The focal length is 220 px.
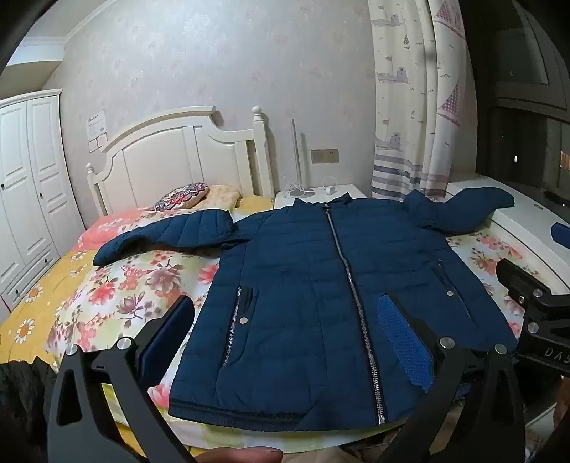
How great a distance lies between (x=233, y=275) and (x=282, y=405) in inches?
10.92

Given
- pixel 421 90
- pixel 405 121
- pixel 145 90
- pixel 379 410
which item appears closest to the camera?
pixel 379 410

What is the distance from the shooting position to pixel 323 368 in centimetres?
22.7

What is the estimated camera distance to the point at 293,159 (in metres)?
1.31

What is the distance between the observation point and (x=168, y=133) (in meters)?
1.17

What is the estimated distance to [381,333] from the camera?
9.93 inches

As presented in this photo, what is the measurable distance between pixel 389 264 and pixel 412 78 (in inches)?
36.08

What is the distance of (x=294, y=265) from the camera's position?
1.411 ft

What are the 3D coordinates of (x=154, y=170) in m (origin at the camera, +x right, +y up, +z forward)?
(-0.911, 0.451, 1.281)

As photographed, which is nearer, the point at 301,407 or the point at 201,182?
the point at 301,407

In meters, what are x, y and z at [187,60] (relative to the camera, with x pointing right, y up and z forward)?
(-0.629, 1.124, 0.973)

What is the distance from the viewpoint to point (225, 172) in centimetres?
131.0

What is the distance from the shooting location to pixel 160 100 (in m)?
1.09

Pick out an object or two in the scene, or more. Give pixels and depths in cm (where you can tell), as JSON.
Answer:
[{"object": "dark blue quilted jacket", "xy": [321, 271], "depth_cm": 40.0}, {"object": "white headboard", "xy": [171, 157], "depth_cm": 124.7}, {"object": "wardrobe", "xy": [25, 185]}, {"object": "floral sheet", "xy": [118, 296], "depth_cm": 34.7}]

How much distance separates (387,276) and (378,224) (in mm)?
211

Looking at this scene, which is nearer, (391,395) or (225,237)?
(391,395)

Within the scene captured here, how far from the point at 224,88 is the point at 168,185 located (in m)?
0.74

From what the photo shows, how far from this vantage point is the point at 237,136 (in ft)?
3.92
